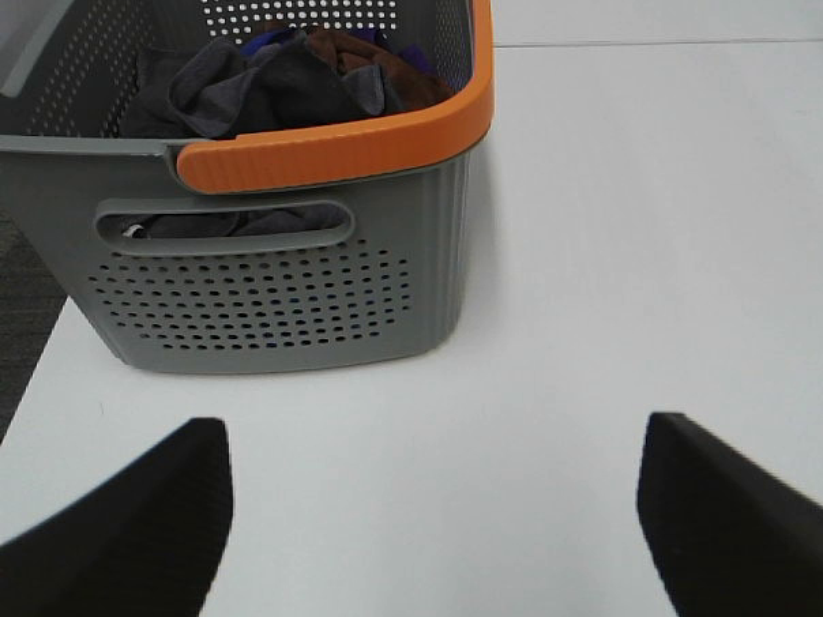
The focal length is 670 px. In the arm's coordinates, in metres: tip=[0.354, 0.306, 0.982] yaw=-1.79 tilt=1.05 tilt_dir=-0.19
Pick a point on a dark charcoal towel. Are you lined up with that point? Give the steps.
Dark charcoal towel: pixel (252, 91)
Going straight down, the gripper lands: below the picture
Offset right in the picture: about -0.111 m
Offset up in the picture: about 0.290 m
Picture right, in the arm's axes = (cos(yaw), sin(yaw)) = (cos(-1.79), sin(-1.79)) = (-0.217, -0.976)
Picture up, in the arm's axes = (-sin(yaw), cos(yaw)) = (0.976, -0.217)
Move = offset right * picture right + offset up * picture up = -0.111 * (-0.217, -0.976) + 0.290 * (0.976, -0.217) = (0.307, 0.045) m
Goal = tip + move = (0.354, 0.306) + (0.307, 0.045) = (0.661, 0.351) m
Length of the move = sqrt(0.307^2 + 0.045^2) = 0.310 m
Lined up (within 0.02 m)? 0.310 >= 0.02, so no
